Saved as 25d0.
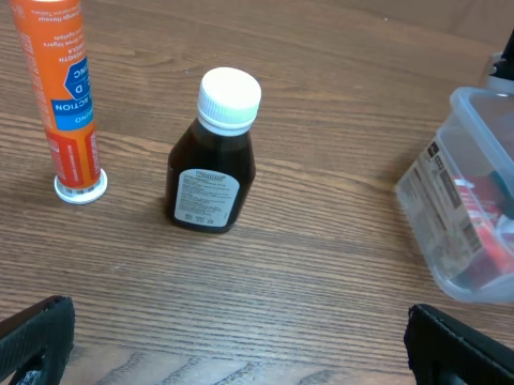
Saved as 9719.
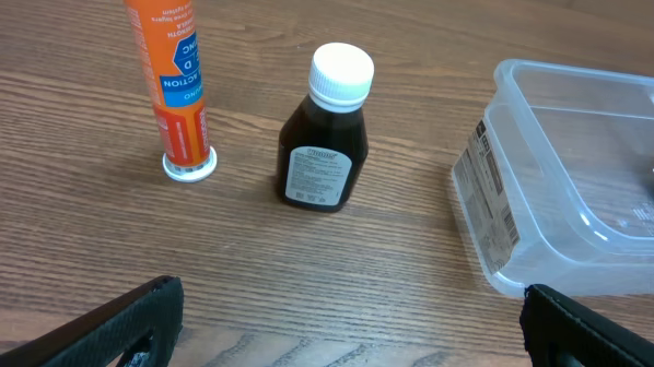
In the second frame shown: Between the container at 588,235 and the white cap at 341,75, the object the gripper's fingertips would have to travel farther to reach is the container.
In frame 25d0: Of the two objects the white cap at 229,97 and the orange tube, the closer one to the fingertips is the white cap.
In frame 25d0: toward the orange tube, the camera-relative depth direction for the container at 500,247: closer
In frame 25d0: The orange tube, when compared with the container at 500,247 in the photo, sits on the left.
